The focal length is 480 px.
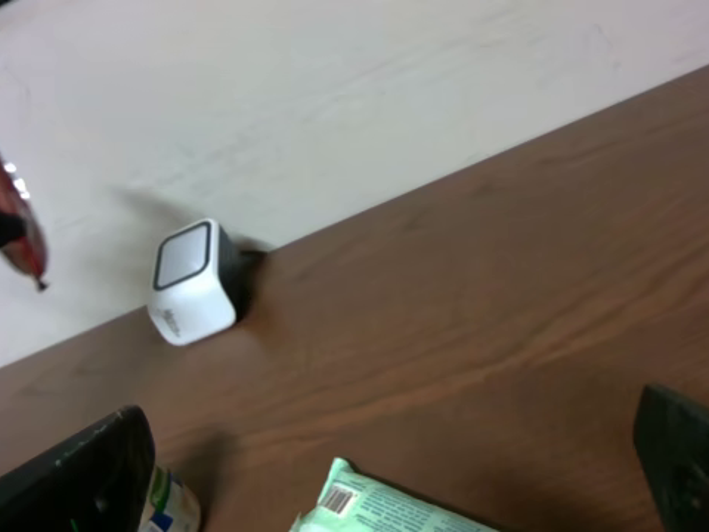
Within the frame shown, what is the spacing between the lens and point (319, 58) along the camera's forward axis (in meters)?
0.522

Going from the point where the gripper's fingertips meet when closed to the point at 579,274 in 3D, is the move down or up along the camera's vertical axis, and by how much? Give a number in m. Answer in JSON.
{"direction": "up", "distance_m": 0.028}

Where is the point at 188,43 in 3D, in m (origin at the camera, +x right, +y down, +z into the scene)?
(-0.176, -0.237, 0.518)

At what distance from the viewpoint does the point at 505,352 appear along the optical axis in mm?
320

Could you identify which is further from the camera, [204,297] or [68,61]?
[68,61]

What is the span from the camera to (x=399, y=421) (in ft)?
1.033

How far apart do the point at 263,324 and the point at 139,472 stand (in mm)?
406

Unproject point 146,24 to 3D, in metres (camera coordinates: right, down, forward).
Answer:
(-0.217, -0.253, 0.510)

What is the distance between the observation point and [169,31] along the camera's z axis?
0.513 m

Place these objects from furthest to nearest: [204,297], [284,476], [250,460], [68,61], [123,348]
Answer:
1. [123,348]
2. [68,61]
3. [204,297]
4. [250,460]
5. [284,476]

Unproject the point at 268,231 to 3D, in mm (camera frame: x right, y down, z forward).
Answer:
(-111, -45, 632)

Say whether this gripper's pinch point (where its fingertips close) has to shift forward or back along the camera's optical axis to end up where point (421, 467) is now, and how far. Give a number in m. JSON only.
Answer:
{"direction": "forward", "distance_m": 0.185}

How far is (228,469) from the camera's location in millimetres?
353

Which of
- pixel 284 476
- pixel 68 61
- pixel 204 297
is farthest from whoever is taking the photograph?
pixel 68 61

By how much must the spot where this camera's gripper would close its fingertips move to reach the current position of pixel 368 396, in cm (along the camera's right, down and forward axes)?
(0.5, 6.0, 25.2)

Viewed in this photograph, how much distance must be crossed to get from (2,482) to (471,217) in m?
0.452

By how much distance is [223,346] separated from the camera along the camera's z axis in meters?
0.496

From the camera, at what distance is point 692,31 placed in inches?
19.92

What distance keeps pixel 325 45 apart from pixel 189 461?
0.424m

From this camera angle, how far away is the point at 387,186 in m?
0.599

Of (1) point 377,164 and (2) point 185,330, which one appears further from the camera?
(1) point 377,164

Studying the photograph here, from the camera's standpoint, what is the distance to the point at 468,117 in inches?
21.77

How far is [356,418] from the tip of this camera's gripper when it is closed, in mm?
251

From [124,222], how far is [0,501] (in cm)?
62.2

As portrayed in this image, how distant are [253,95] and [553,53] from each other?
337mm

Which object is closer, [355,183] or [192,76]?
[192,76]

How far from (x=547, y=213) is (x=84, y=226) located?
0.562 m
